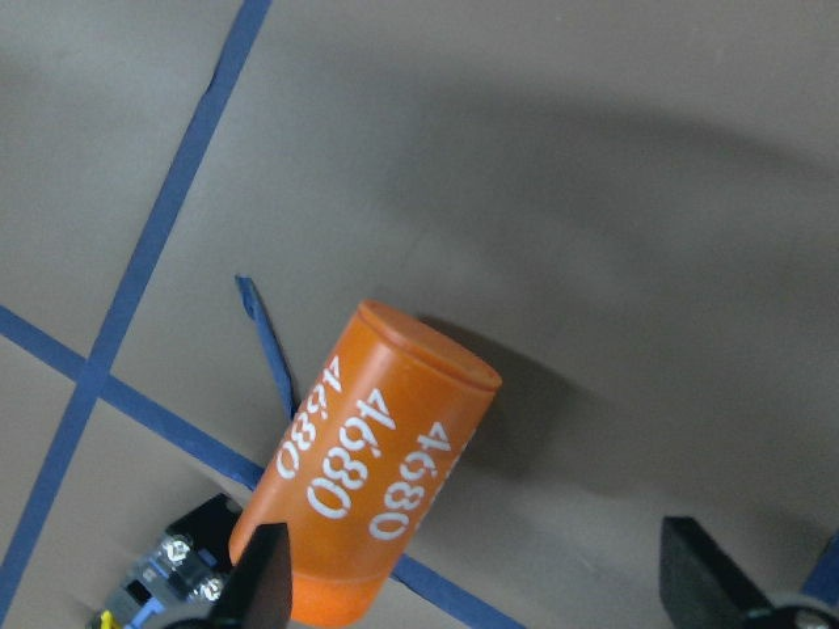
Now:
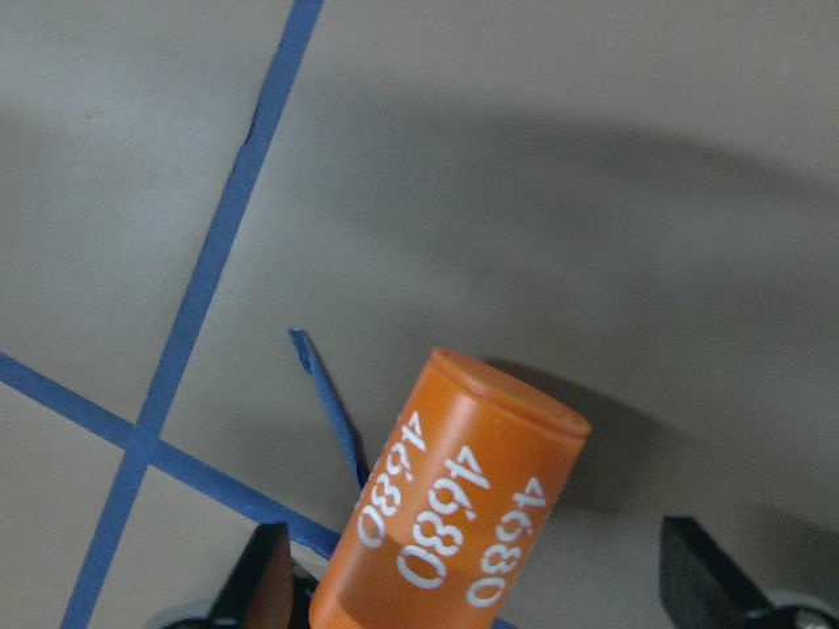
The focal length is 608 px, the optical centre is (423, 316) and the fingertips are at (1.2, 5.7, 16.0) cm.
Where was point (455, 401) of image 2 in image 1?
[373, 348]
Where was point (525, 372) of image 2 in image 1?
[453, 330]
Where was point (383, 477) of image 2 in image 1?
[303, 415]
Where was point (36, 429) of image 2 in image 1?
out of view
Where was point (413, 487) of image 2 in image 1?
[327, 425]
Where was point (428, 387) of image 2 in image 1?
[351, 334]
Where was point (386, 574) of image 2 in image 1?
[296, 503]
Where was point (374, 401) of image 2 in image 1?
[312, 349]
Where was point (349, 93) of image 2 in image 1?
[309, 50]
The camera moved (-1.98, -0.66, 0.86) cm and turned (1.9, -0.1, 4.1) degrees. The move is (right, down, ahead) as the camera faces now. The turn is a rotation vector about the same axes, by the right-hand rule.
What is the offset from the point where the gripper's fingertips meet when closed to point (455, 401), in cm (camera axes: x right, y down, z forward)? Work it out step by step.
Match in image 1: (373, 348)
Lens distortion: small
Without the rotation = (373, 348) rotated by (-1.9, 0.1, -4.1) degrees = (377, 372)
Disparity in x = 377 - 455 = -78 px
Pixels from centre = 377 - 423 = -46 px
Depth = (focal length · move right - pixels from centre · move ahead) / disparity = (608 · (-1.98) - (-46) · 0.86) / (-78) = (-1203.84 - (-39.56)) / (-78) = -1164.28 / (-78) = 14.9 cm
Right of the camera = (x - centre x) · depth / focal length = (455 - 423) · 14.9 / 608 = 0.8 cm
Down from the camera = (y - centre y) · depth / focal length = (401 - 316) · 14.9 / 608 = 2.1 cm
From the fingertips = (right, down, depth) - fingertips = (0.8, 2.1, 14.9) - (1.2, 5.7, 16.0) = (-0.4, -3.6, -1.1) cm
Would closing now pinch that exact spot? no
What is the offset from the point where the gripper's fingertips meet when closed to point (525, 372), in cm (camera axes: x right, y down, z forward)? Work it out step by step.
Match in image 1: (453, 330)
Lens distortion: small
Without the rotation = (453, 330) rotated by (-1.9, 0.1, -4.1) degrees = (456, 348)
Disparity in x = 456 - 525 = -69 px
Pixels from centre = 456 - 423 = 33 px
Depth = (focal length · move right - pixels from centre · move ahead) / disparity = (608 · (-1.98) - 33 · 0.86) / (-69) = (-1203.84 - 28.38) / (-69) = -1232.22 / (-69) = 17.9 cm
Right of the camera = (x - centre x) · depth / focal length = (525 - 423) · 17.9 / 608 = 3.0 cm
Down from the camera = (y - centre y) · depth / focal length = (372 - 316) · 17.9 / 608 = 1.6 cm
From the fingertips = (right, down, depth) - fingertips = (3.0, 1.6, 17.9) - (1.2, 5.7, 16.0) = (1.8, -4.1, 1.9) cm
Would closing now pinch that exact spot? no
